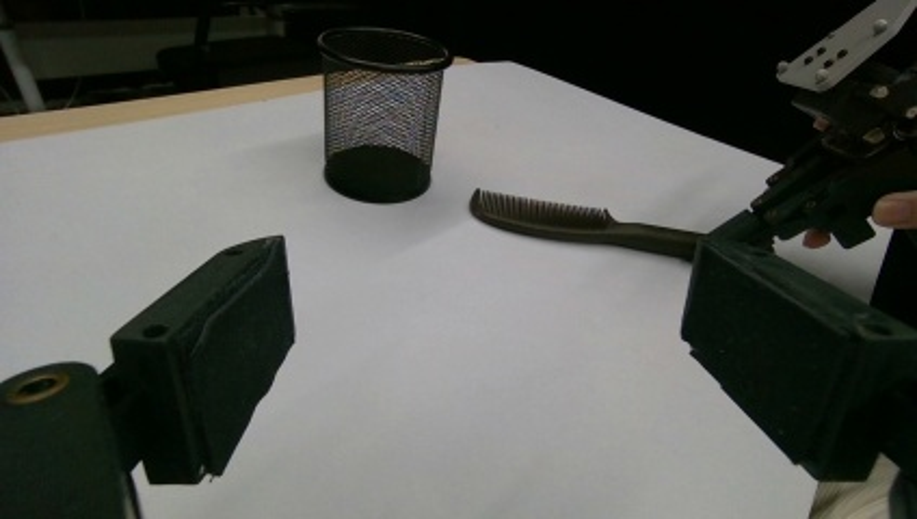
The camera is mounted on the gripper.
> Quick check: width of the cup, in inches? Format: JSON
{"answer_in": 3.0}
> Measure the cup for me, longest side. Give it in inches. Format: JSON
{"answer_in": 5.0}
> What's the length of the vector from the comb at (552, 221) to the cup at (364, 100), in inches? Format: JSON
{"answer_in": 6.1}
